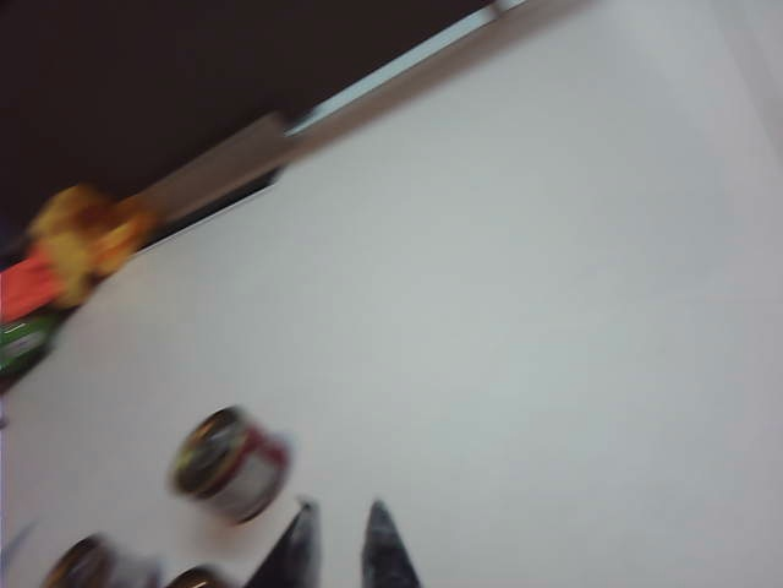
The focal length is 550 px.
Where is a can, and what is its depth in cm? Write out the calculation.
Pixel: (229, 464)
Edge pixels: (188, 434), (271, 500)
Size in pixels = sqrt((271 - 188)^2 + (500 - 434)^2) = 106 px
Physical size ≈ 6.2 cm
Depth = focal length * physical size / size in pixels = 550 * 6.2 / 106 = 32.2 cm
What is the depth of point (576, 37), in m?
0.47
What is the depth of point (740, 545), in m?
0.17
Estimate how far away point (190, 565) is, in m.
0.31
